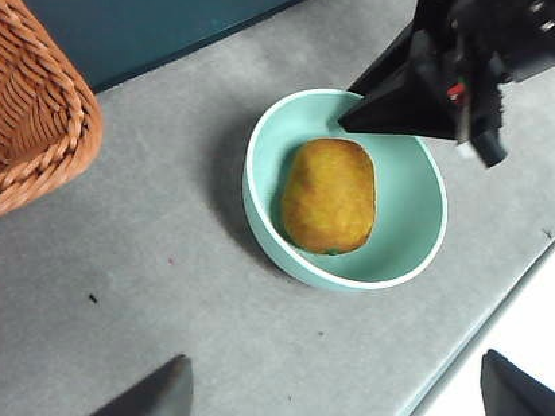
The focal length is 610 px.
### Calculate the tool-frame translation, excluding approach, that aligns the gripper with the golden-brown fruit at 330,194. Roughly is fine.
It's 1 cm left and 3 cm down.

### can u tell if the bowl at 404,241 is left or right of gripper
I'd say right.

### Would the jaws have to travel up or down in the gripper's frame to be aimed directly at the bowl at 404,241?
Move the gripper down.

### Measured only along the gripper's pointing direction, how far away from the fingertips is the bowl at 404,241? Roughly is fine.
23 cm from the fingertips.

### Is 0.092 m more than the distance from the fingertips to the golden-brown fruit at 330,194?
no

